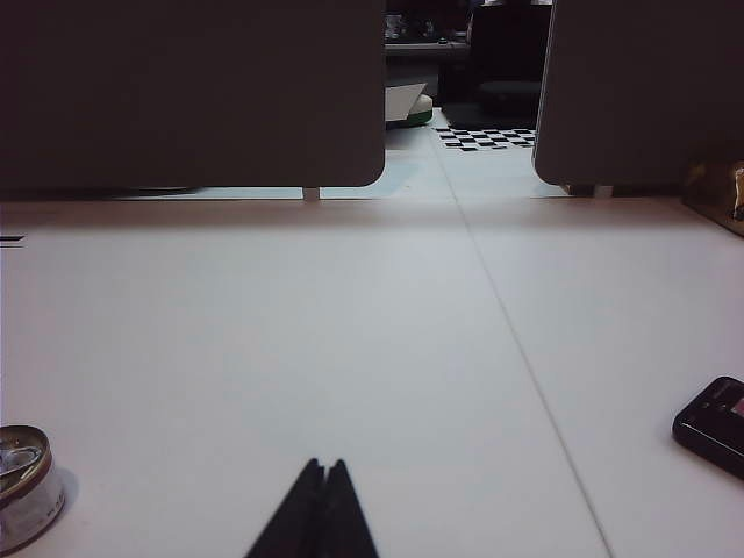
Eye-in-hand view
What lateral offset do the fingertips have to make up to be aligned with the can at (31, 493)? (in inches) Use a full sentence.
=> The left/right gap between the gripper fingers and the can at (31, 493) measures 6.4 in left.
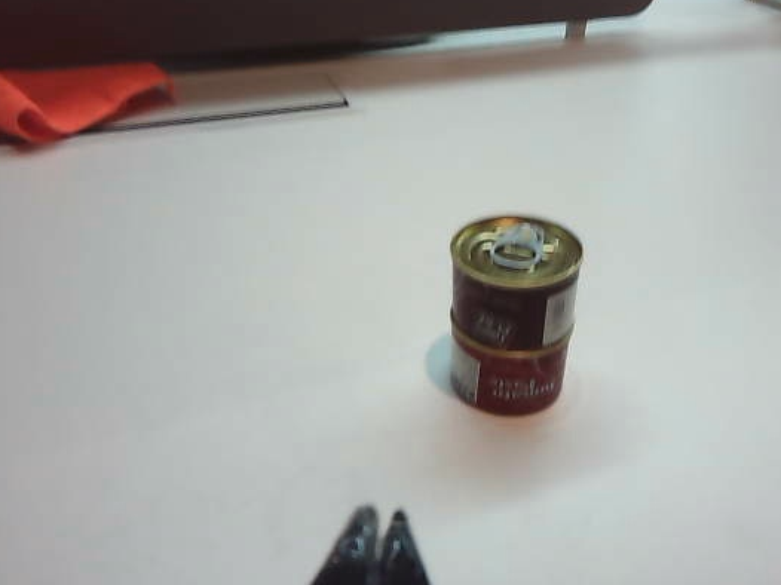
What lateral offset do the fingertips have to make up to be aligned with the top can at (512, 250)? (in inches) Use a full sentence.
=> The left/right gap between the gripper fingers and the top can at (512, 250) measures 1.3 in right.
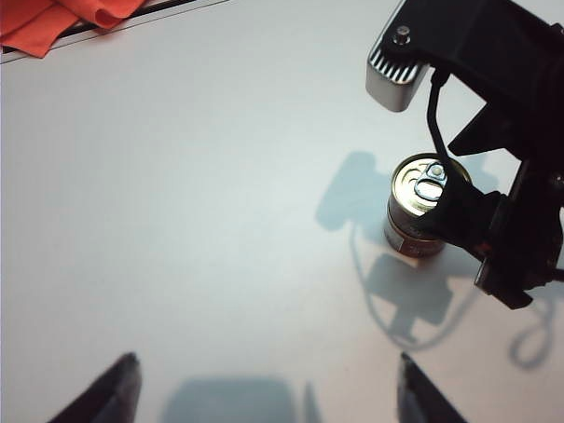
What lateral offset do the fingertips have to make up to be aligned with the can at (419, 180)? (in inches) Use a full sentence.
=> The left/right gap between the gripper fingers and the can at (419, 180) measures 3.4 in right.
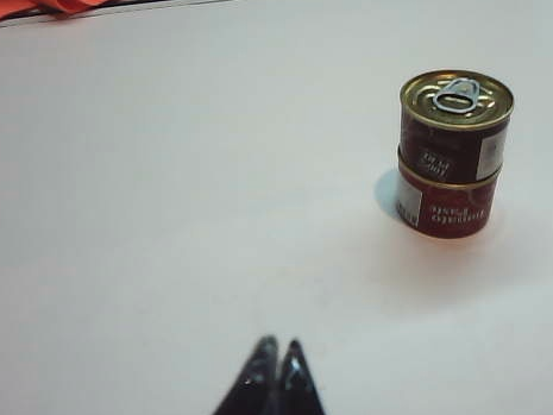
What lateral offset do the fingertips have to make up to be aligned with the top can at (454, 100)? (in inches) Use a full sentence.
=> The left/right gap between the gripper fingers and the top can at (454, 100) measures 2.6 in right.
